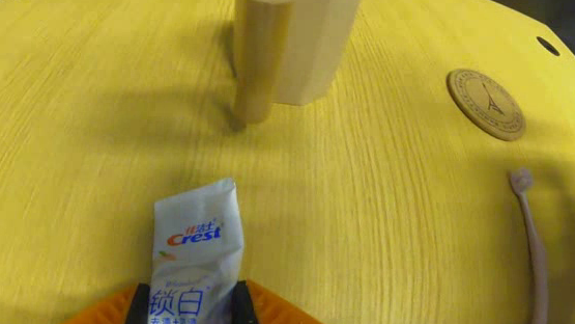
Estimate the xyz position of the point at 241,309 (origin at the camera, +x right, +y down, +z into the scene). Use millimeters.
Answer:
(-15, 66, 119)

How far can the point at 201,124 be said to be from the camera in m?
0.202

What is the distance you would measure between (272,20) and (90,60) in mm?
167

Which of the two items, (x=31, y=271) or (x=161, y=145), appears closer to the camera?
(x=31, y=271)

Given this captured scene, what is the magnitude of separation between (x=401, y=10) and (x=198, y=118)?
0.304 meters

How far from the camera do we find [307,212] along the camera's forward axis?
182 millimetres

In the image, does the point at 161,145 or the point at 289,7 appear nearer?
the point at 289,7

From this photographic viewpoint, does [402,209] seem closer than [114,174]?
No

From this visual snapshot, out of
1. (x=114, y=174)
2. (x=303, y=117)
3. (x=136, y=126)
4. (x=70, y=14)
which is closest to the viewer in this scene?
(x=114, y=174)

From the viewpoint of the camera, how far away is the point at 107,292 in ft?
0.435

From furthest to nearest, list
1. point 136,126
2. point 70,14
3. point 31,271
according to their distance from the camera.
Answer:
point 70,14
point 136,126
point 31,271

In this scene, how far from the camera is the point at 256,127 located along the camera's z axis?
209 millimetres

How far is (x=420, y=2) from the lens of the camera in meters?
0.380

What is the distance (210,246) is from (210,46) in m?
0.186

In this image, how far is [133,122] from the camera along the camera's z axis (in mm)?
193

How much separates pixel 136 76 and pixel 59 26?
0.134m

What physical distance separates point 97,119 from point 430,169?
228 millimetres

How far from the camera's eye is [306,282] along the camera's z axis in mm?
159

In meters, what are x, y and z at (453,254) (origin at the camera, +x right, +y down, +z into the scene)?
(0.108, 0.064, 0.184)

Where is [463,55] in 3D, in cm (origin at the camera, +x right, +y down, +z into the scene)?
(20.7, -12.7, 32.0)

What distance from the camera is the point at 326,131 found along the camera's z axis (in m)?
0.218

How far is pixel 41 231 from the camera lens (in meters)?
0.139

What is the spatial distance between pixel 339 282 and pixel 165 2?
0.315m
